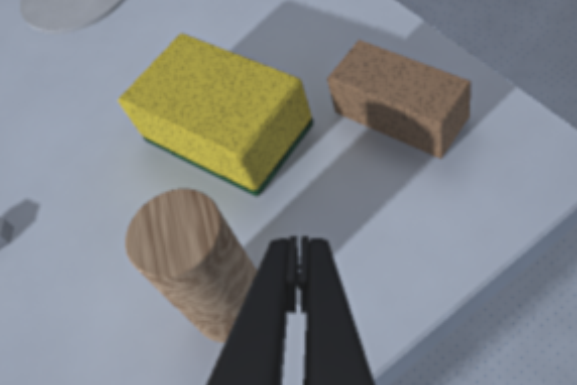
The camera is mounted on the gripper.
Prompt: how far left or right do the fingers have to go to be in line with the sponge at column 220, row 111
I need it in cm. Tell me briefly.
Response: Should be 5.1 cm to the left.

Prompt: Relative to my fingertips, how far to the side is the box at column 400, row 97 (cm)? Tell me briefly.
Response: Around 4.6 cm to the right.

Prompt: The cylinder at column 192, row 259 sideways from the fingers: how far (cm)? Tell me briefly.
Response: Should be 4.5 cm to the left.

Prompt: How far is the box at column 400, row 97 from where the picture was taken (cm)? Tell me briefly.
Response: The depth is 33.0 cm.

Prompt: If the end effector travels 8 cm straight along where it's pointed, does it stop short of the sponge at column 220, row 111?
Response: yes

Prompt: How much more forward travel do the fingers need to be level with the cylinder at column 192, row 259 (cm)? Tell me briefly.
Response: 5.2 cm along the approach axis.

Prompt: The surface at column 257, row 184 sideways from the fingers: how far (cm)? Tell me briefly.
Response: About 3.2 cm to the left.

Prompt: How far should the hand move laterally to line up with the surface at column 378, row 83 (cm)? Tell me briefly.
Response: That's 3.5 cm to the right.

